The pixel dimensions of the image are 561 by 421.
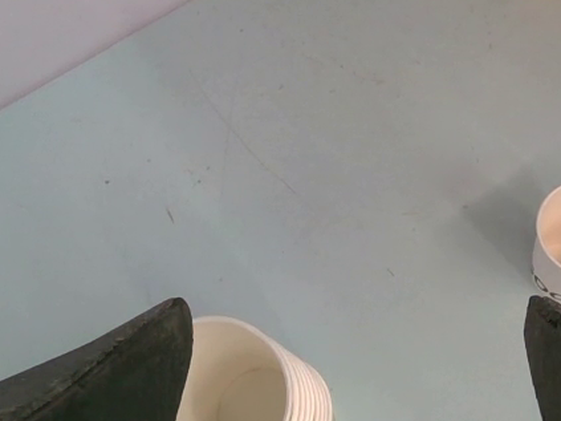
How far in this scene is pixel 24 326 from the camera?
0.631 meters

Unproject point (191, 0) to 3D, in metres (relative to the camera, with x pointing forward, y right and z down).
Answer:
(0.787, -0.113, -0.275)

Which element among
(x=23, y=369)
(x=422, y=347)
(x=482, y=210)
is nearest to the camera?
(x=422, y=347)

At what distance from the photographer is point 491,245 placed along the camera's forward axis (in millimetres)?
549

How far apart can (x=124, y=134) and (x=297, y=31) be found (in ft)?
0.805

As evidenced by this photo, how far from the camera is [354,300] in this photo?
21.94 inches

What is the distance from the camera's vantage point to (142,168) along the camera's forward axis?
2.247ft

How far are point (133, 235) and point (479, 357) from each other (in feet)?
1.269

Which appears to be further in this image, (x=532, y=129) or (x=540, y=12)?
(x=540, y=12)

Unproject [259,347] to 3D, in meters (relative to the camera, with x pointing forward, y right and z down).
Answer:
(0.347, -0.012, 0.083)

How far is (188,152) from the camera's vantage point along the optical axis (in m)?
0.681

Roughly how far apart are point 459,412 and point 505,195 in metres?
0.225

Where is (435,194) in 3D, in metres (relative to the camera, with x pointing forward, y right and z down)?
(0.586, 0.164, -0.017)

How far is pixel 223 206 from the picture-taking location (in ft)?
2.095

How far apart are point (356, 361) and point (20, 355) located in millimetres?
345

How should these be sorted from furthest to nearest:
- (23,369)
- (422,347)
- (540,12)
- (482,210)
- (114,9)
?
(114,9) → (540,12) → (23,369) → (482,210) → (422,347)

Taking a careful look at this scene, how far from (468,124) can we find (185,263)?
343 millimetres

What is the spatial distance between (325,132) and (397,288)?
203mm

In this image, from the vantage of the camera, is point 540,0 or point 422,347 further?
point 540,0

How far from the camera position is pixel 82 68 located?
77.3 centimetres

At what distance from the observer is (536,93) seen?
0.612 metres

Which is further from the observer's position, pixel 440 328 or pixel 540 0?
pixel 540 0

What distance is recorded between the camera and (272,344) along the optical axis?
306 mm
